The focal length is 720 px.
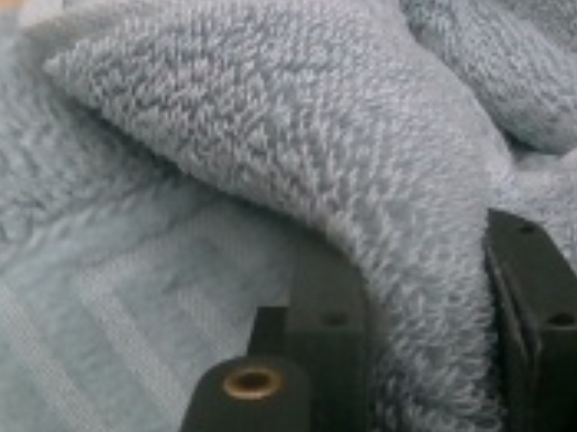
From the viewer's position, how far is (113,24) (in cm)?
11.5

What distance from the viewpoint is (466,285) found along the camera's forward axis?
0.085m

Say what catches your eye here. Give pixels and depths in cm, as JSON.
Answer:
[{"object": "towel", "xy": [196, 110], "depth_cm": 10.0}]

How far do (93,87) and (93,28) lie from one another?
0.045 ft

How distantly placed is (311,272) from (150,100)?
0.036 metres

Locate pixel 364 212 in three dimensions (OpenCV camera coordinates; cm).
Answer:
(1.0, 0.0, 8.9)

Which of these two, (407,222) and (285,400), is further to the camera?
(407,222)

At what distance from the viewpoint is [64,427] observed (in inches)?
3.68

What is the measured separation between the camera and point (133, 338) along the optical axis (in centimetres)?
10.1

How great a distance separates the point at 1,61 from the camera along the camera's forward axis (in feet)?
0.396

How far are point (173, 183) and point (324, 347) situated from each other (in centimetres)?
5.6

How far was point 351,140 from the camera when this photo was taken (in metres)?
0.093

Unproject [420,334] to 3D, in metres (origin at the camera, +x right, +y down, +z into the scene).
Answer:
(0.016, 0.014, 0.083)

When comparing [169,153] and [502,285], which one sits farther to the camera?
[169,153]

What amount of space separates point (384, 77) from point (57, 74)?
0.170ft

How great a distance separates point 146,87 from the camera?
10.4 cm

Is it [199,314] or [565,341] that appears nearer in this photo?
[565,341]

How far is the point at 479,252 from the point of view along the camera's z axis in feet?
0.292
